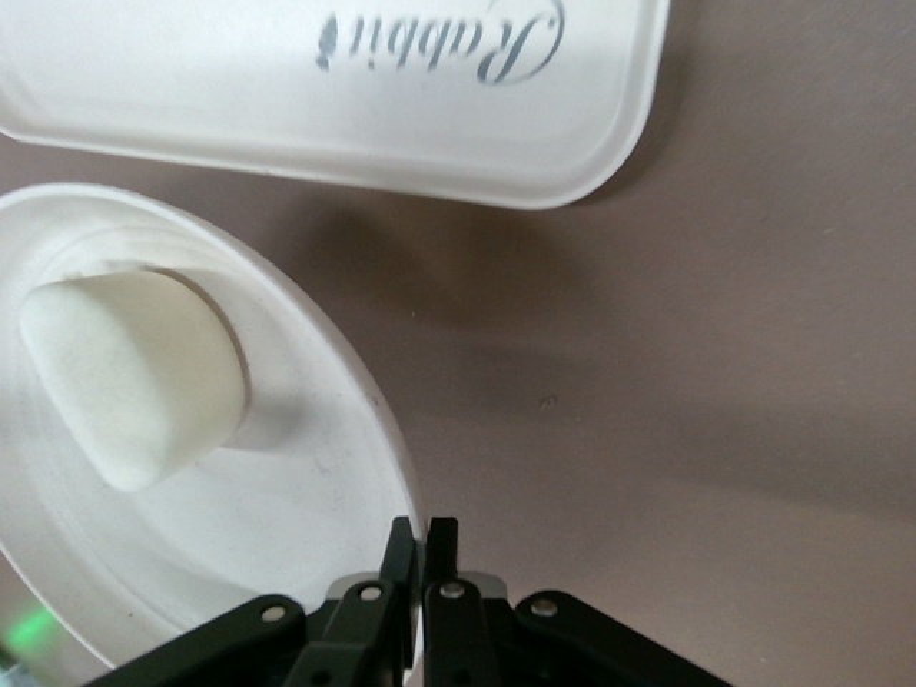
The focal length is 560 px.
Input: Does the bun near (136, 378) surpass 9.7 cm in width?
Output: nope
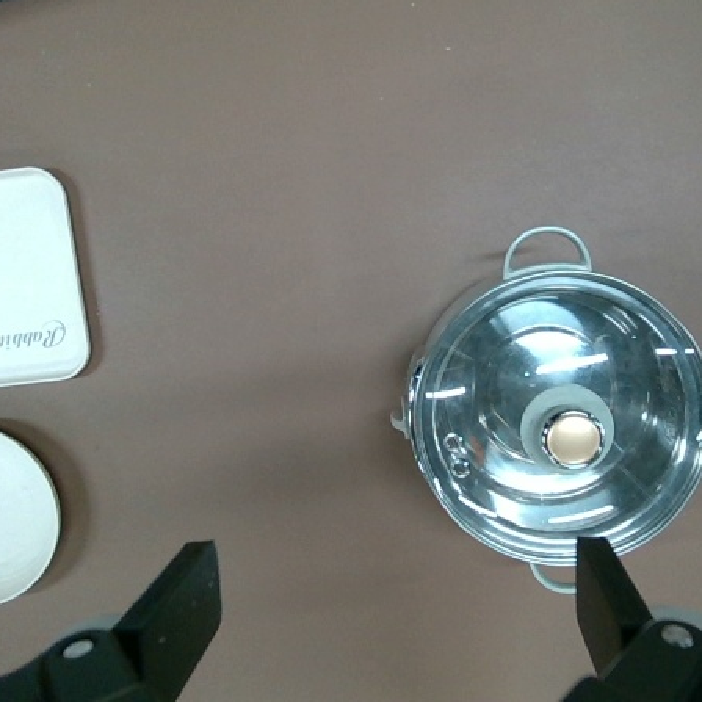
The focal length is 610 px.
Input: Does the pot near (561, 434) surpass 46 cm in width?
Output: nope
